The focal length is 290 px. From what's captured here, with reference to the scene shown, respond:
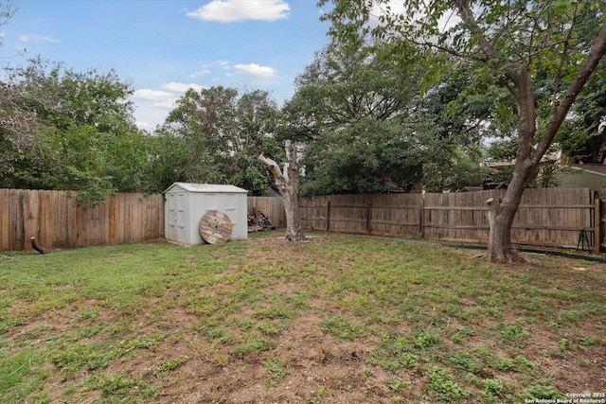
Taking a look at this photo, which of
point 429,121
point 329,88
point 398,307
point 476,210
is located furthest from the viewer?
point 329,88

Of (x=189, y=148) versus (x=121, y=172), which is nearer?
(x=121, y=172)

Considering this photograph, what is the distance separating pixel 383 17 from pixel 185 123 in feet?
38.8

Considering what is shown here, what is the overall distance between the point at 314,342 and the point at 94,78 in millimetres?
14957

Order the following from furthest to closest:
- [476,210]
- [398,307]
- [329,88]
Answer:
1. [329,88]
2. [476,210]
3. [398,307]

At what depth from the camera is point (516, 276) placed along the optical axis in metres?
4.70

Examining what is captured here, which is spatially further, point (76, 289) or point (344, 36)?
point (344, 36)

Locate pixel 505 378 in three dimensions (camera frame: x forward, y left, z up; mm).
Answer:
(2061, -1444, -1265)

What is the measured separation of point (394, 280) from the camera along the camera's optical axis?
4.47 metres

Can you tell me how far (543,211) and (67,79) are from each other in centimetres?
1640

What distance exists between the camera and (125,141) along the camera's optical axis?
9.02m

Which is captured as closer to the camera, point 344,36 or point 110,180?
point 344,36

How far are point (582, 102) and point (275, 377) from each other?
36.9ft

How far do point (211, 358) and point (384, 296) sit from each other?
7.51 feet

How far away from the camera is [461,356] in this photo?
235 centimetres

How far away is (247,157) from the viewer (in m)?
13.1

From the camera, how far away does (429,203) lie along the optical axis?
9.39 m

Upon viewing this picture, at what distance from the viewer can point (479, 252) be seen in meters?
6.74

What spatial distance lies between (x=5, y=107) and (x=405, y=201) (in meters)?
10.4

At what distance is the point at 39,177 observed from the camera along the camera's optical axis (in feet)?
26.6

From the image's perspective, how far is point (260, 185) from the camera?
13.5 metres

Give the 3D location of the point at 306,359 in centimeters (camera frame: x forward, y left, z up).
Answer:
(233, -3, -127)

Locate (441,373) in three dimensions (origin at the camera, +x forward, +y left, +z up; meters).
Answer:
(2.10, -1.01, -1.25)
